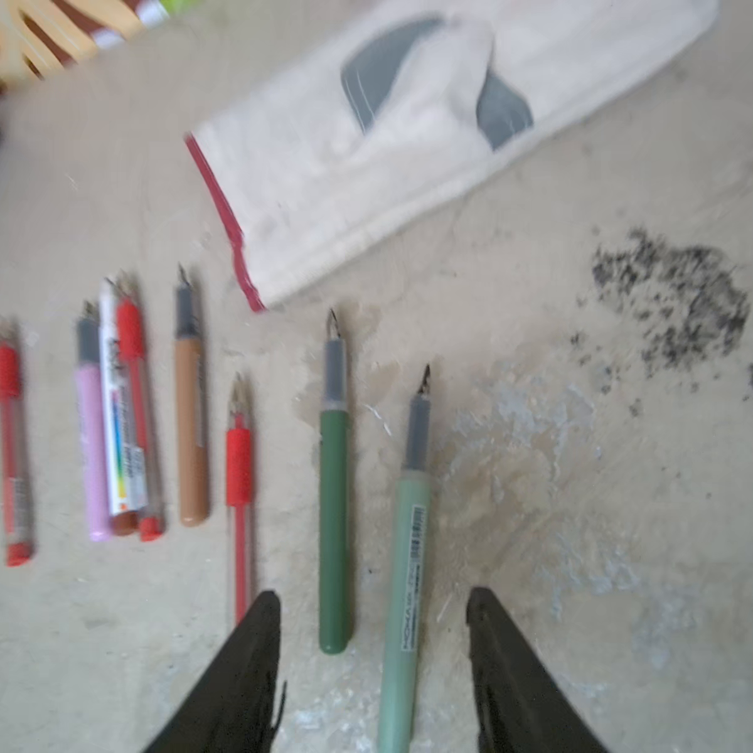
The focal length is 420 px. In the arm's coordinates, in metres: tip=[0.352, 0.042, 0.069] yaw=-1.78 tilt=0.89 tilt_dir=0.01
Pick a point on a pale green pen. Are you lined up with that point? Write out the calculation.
Pale green pen: at (397, 699)
Spot straight below the gripper: (410, 596)
Gap right in the picture ≈ -0.005 m
Gap up in the picture ≈ -0.029 m
Picture right, in the arm's axes = (cos(yaw), sin(yaw)) = (cos(-1.78), sin(-1.78)) = (-0.208, -0.978)
Picture up, in the arm's axes = (-sin(yaw), cos(yaw)) = (0.978, -0.208)
Move = gap right · picture right + gap up · picture up = -0.005 · (-0.208, -0.978) + (-0.029) · (0.978, -0.208) = (-0.027, 0.011) m
Goal = tip + move = (0.352, 0.042) + (-0.027, 0.011) = (0.325, 0.053) m
Length of the move = √((-0.027)² + 0.011²) = 0.029 m
Lined up (within 0.02 m)? 0.029 ≥ 0.02, so no
